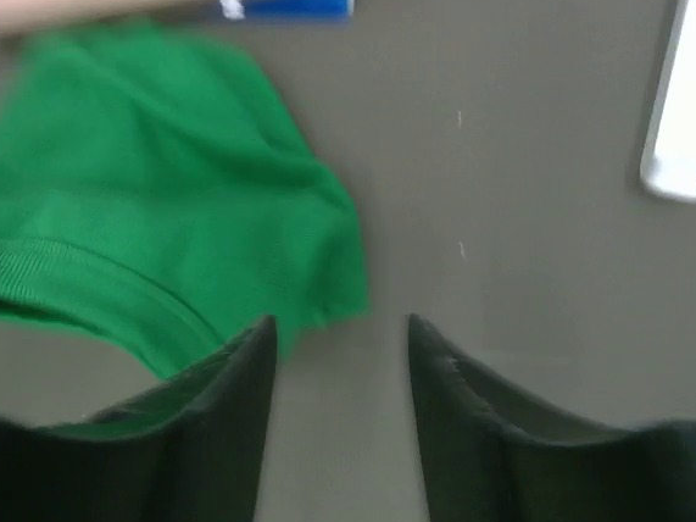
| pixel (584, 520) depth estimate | 44 mm |
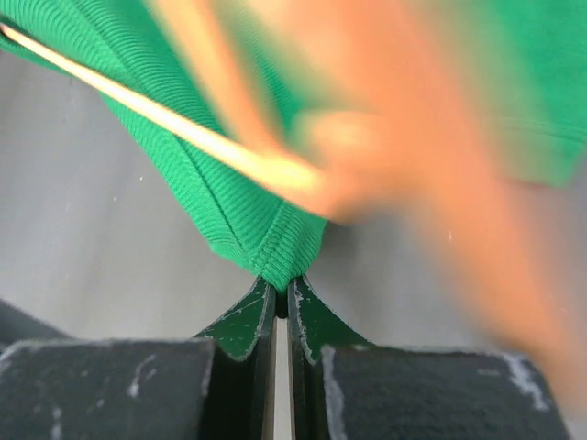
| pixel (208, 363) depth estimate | 33 mm |
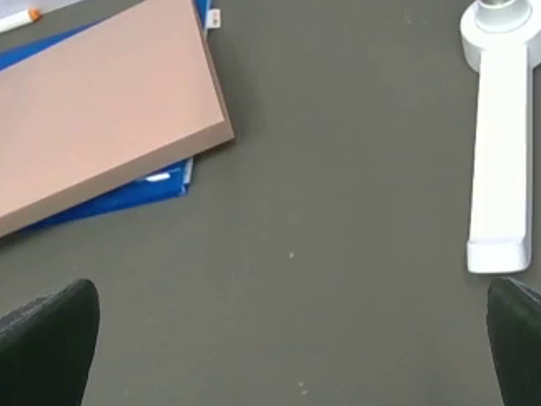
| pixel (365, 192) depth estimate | 412 mm |
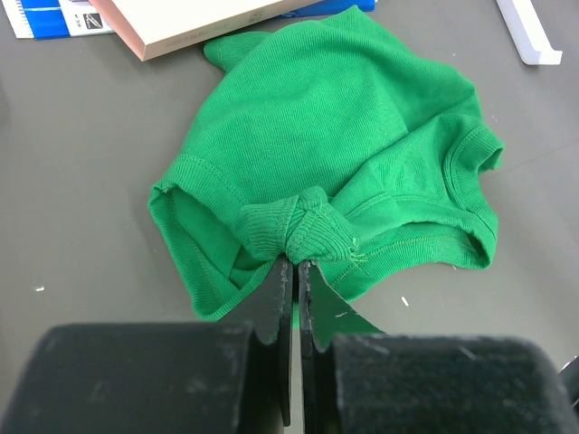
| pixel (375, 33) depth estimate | 268 mm |
